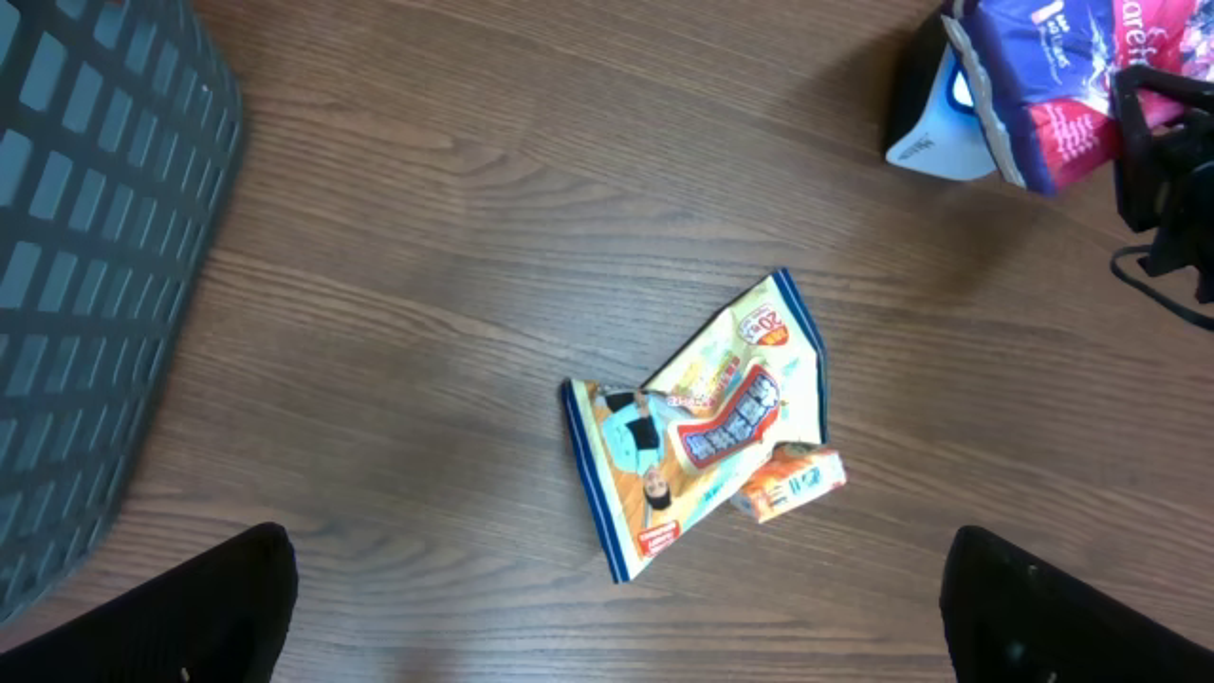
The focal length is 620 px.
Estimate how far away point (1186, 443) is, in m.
0.545
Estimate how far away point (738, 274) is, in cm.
48.1
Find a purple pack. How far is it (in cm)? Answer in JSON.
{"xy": [1044, 48], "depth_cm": 33.6}
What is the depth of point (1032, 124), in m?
0.347
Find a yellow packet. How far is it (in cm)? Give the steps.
Position in the image: (676, 437)
Opposite edges: (587, 487), (823, 362)
Apparent size = √((823 − 587)² + (487 − 362)²) = 267 px
Physical size ≈ 19.5 cm
Distance = focal length × physical size ÷ apparent size = 620 × 19.5 ÷ 267 = 45.3 cm
